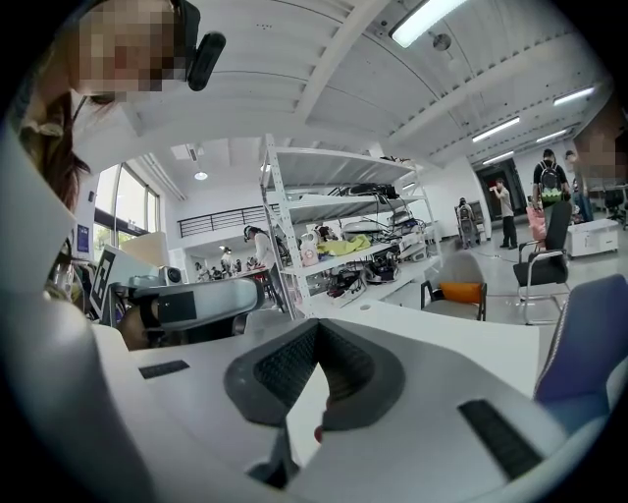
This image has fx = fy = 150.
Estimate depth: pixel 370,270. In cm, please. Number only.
147.1
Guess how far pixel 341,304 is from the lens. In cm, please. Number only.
104.4
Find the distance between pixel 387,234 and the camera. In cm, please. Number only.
131.0
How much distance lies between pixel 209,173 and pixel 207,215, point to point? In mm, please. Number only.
1998
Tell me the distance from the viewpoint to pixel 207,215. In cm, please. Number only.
562.8
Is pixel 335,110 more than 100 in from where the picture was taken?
No
